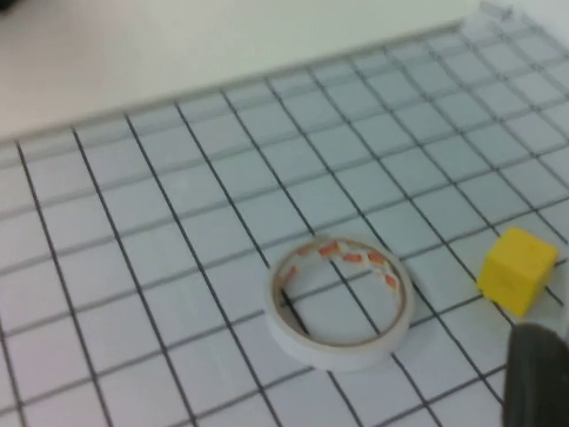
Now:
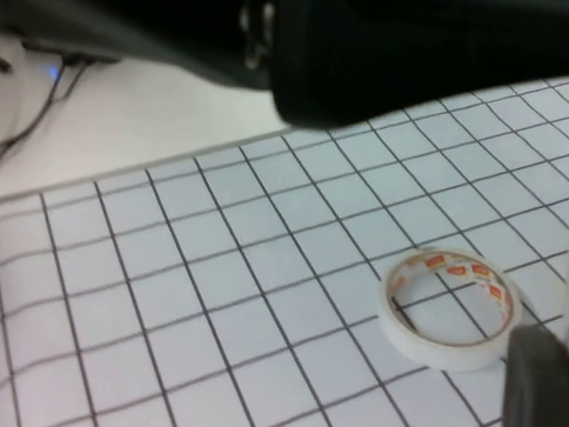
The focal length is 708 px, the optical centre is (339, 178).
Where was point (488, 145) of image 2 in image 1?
[400, 116]
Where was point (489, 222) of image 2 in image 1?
[393, 203]
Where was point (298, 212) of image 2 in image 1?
[186, 194]
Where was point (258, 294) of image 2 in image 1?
[133, 290]
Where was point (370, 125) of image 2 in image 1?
[275, 93]
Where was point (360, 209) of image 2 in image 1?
[255, 190]
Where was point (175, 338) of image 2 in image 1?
[37, 343]
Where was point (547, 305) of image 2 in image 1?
[444, 294]
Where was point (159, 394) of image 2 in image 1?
[13, 408]
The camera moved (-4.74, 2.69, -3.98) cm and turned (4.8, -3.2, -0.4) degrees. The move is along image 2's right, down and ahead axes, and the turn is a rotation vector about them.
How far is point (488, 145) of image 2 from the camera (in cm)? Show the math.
Match in image 1: (400, 116)
Lens distortion: small
Corrected for the turn = (400, 116) rotated by (-4.8, 3.2, 0.4) degrees = (440, 176)
Parallax in x = 440 - 488 = -48 px
Pixels from centre = 440 - 339 = 101 px
Depth = (focal length × move right - pixels from centre × move ahead) / parallax = (708 × (-4.74) - 101 × (-3.98)) / (-48) = (-3355.92 - (-401.98)) / (-48) = -2953.94 / (-48) = 61.5 cm
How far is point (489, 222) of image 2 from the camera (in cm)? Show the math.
Match in image 1: (393, 203)
Lens distortion: small
Corrected for the turn = (393, 203) rotated by (-4.8, 3.2, 0.4) degrees = (433, 264)
Parallax in x = 433 - 489 = -56 px
Pixels from centre = 433 - 339 = 94 px
Depth = (focal length × move right - pixels from centre × move ahead) / parallax = (708 × (-4.74) - 94 × (-3.98)) / (-56) = (-3355.92 - (-374.12)) / (-56) = -2981.8 / (-56) = 53.2 cm
